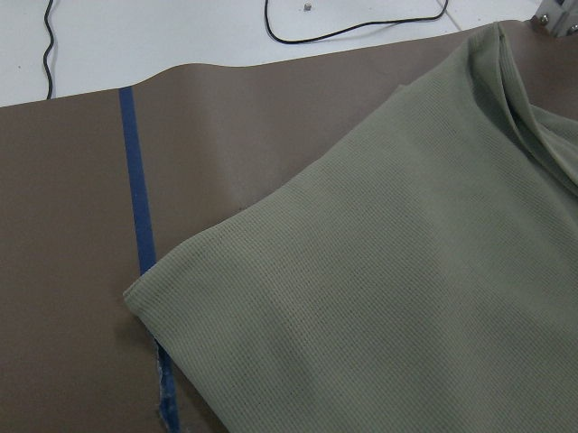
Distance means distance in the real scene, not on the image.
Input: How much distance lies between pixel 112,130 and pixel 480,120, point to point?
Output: 0.276 meters
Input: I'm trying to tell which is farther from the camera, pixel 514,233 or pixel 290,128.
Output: pixel 290,128
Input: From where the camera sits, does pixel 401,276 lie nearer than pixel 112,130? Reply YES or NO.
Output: YES
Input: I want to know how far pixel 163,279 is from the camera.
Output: 0.240 meters
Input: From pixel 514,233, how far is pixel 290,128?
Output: 0.168 meters
